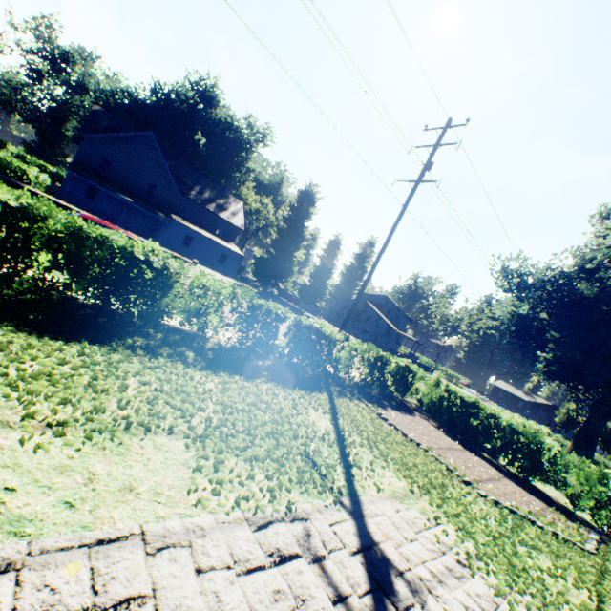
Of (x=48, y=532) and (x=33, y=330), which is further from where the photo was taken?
(x=33, y=330)

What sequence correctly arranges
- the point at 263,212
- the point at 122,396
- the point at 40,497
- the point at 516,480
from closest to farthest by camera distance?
1. the point at 40,497
2. the point at 122,396
3. the point at 516,480
4. the point at 263,212

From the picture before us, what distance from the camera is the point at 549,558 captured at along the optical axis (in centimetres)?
607

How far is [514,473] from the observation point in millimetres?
11953

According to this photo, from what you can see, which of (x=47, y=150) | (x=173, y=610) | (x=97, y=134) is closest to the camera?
(x=173, y=610)

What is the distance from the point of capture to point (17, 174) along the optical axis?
55.7 feet

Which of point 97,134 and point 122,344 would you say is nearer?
point 122,344

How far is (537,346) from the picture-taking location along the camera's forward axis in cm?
2617

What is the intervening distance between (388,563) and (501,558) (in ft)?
9.46

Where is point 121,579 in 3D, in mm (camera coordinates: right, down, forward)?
(-1342, 1997, 2230)

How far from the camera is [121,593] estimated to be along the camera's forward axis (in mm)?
2148

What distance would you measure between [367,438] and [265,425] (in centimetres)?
314

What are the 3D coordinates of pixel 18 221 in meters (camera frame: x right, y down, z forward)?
(-4.96, -1.44, 5.28)

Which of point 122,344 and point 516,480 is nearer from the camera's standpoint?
point 122,344

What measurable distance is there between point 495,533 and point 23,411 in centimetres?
798

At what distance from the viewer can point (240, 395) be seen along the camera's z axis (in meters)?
6.18

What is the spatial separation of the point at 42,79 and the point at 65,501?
92.3 meters

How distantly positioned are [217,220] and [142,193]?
9.64m

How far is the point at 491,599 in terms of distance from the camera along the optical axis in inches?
159

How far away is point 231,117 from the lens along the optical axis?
54.5m

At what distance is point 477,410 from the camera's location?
13.2m

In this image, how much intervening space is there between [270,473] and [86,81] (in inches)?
3247

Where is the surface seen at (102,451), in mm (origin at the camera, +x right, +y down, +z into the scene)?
(-2161, 1551, 3254)
